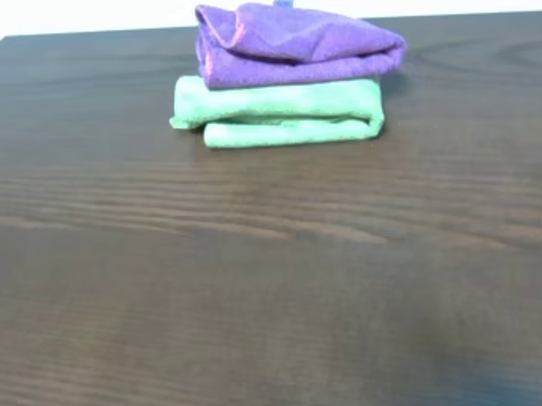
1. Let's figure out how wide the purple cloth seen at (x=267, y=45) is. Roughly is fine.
Best guess: 5 cm.
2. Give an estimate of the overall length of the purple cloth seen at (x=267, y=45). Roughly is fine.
My estimate is 15 cm.
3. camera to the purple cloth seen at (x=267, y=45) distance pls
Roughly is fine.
I'd say 37 cm.
